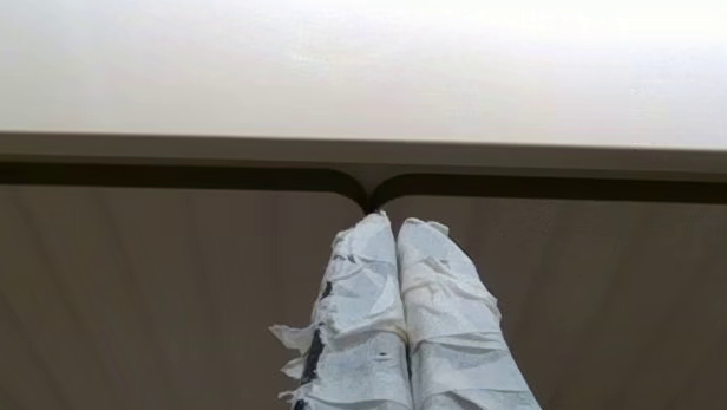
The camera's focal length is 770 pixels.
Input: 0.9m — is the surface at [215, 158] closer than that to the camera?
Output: Yes
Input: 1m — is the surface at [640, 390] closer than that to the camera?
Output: Yes
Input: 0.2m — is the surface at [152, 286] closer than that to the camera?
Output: No
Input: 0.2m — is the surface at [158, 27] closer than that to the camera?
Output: No
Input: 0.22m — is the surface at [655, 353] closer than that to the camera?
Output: No
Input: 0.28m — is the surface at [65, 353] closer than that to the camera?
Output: No
